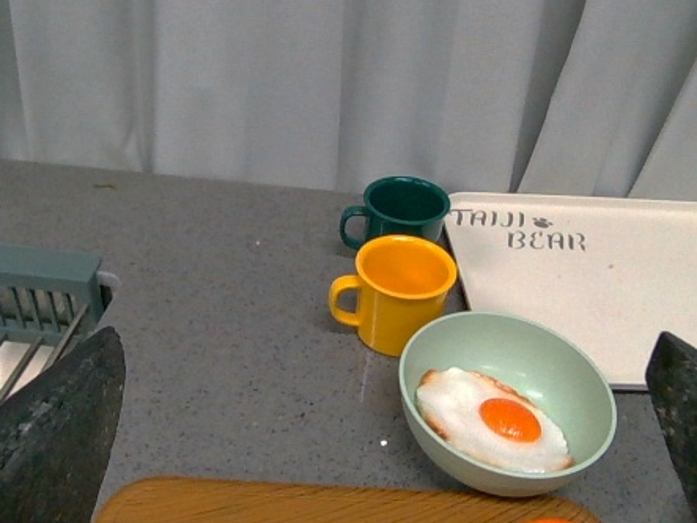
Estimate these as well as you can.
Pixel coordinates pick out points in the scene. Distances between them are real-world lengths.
The spot at pixel (32, 471) from the spot at pixel (582, 10), distance?
~0.601 m

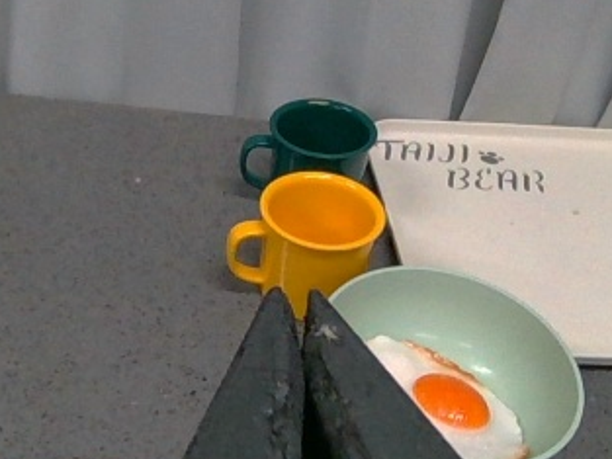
The spot at pixel (59, 436) from the spot at pixel (591, 192), distance?
~0.457 m

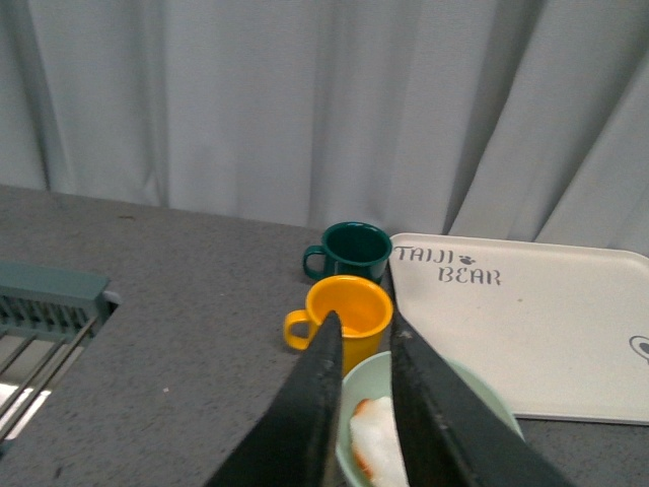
The spot at pixel (151, 167) from the spot at pixel (623, 395), distance?
~0.622 m

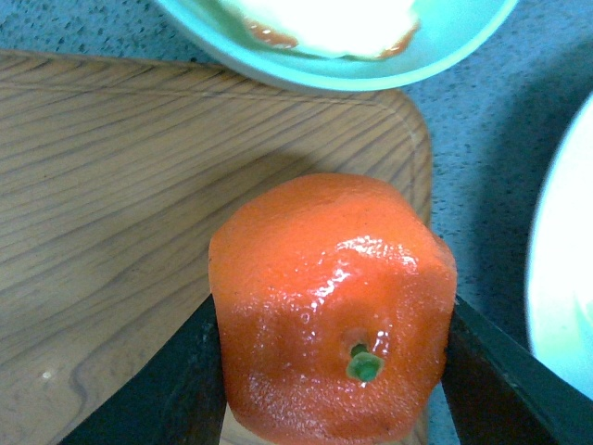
The spot at pixel (568, 254) from the spot at pixel (45, 62), distance?
~0.208 m

